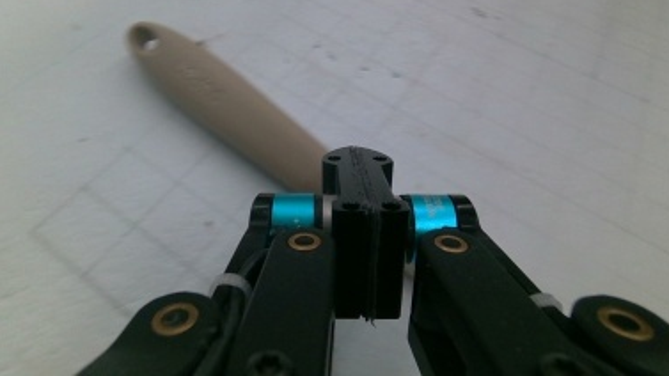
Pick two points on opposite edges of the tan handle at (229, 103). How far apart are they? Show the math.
Physical size ≈ 2.2 cm
Edge pixels: (209, 131), (245, 82)
Apparent size = √((245 − 209)² + (131 − 82)²) = 61 px
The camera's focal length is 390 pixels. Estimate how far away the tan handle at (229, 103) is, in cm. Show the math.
Distance = focal length × physical size / apparent size = 390 × 2.2 / 61 = 14.1 cm
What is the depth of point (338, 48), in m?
0.181
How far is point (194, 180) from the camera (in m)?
0.137
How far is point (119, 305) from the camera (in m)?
0.112
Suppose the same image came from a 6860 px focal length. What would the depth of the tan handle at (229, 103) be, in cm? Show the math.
Distance = focal length × physical size / apparent size = 6860 × 2.2 / 61 = 247.4 cm
